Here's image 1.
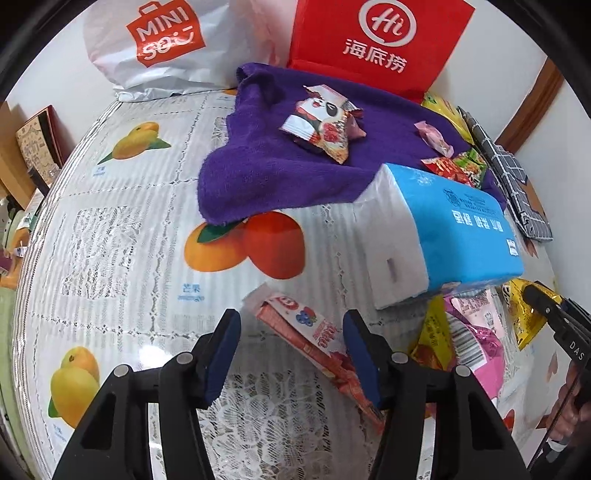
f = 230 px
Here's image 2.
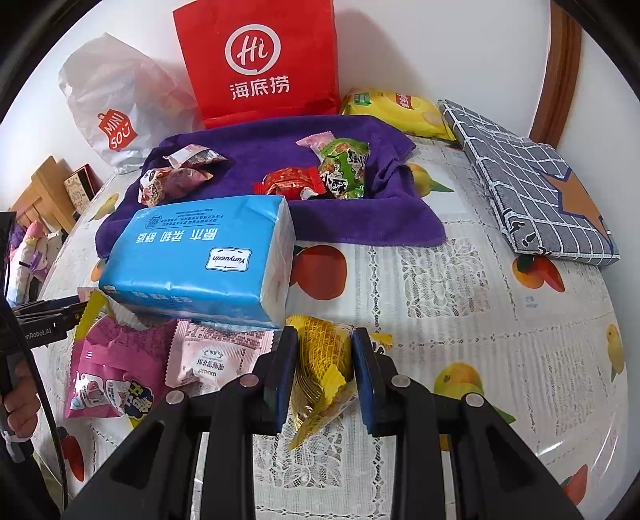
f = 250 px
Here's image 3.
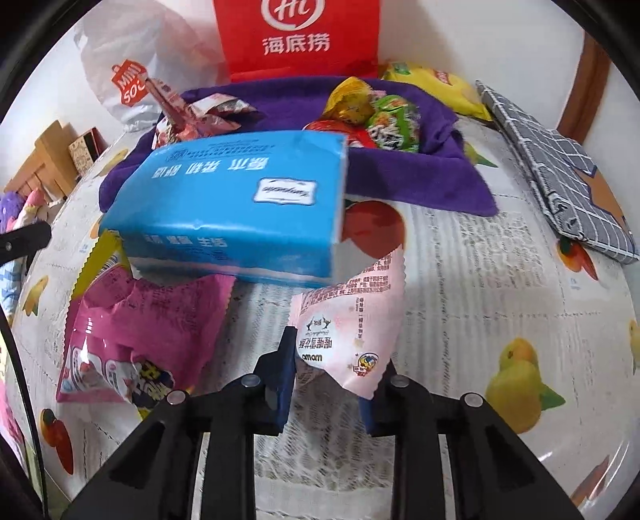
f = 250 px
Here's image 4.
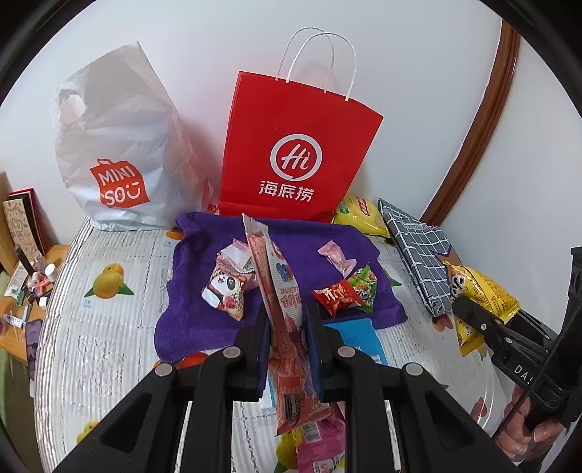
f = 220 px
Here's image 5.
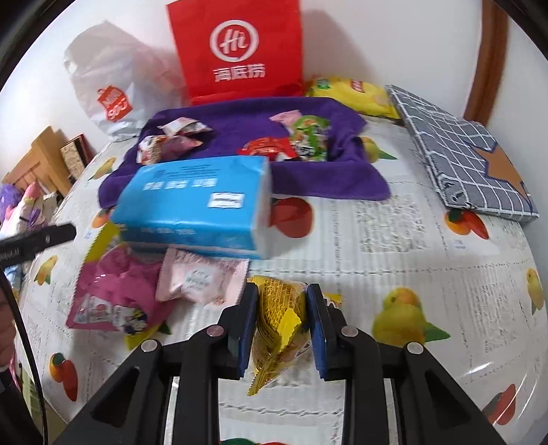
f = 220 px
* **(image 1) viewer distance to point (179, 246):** 0.142 meters.
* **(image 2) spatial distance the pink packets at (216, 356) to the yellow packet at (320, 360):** 0.087 meters.
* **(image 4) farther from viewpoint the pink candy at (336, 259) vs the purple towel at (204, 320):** The pink candy.
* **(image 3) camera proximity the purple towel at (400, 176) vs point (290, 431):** Point (290, 431).
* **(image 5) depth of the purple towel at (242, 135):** 0.331 meters.
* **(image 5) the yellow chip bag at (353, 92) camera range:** 0.351 meters.
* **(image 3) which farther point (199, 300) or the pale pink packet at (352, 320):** Point (199, 300).
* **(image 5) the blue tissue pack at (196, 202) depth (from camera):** 0.169 meters.
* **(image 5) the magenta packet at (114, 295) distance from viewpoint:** 0.125 meters.
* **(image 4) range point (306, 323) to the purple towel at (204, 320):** 0.182 meters.
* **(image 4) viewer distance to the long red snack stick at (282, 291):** 0.108 meters.
